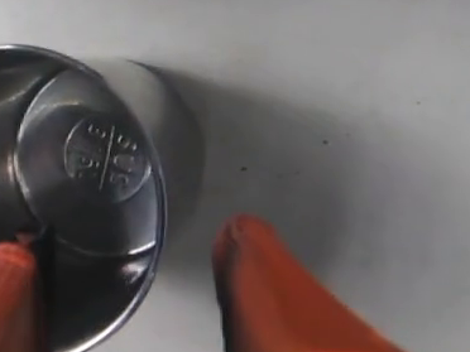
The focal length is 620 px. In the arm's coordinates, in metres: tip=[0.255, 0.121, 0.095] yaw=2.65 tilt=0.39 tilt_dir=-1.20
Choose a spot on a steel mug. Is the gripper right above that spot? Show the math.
Steel mug: at (20, 191)
Where the gripper would land: (229, 157)
Offset right in the image ≈ -0.071 m
Offset up in the image ≈ -0.013 m
Image right, in the arm's axes = (cos(yaw), sin(yaw)) = (cos(2.65), sin(2.65)) = (-0.882, 0.472)
Image up, in the arm's axes = (-sin(yaw), cos(yaw)) = (-0.472, -0.882)
Move = offset right × image right + offset up × image up = -0.071 × (-0.882, 0.472) + (-0.013) × (-0.472, -0.882) = (0.069, -0.022) m
Target = tip + move = (0.255, 0.121) + (0.069, -0.022) = (0.324, 0.099) m
Distance to move = √(0.069² + (-0.022)²) = 0.072 m
Lined up (within 0.02 m)? 0.072 ≥ 0.02, so no
